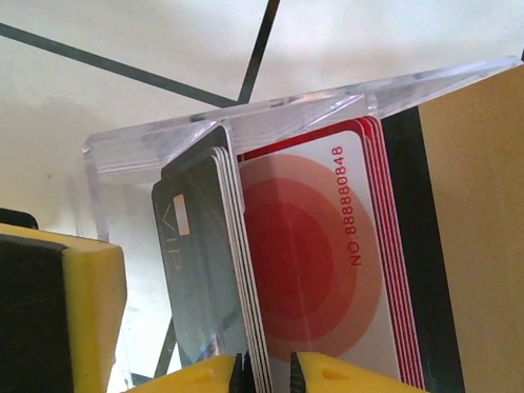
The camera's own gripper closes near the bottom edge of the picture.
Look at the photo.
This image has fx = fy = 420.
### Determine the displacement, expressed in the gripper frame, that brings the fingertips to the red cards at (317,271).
Looks like 0.5 in to the right, 0.7 in up and 0.6 in forward.

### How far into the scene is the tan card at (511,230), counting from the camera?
The depth is 3.6 in.

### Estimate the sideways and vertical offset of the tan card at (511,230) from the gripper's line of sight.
Translate 2.1 in to the right and 1.2 in up.

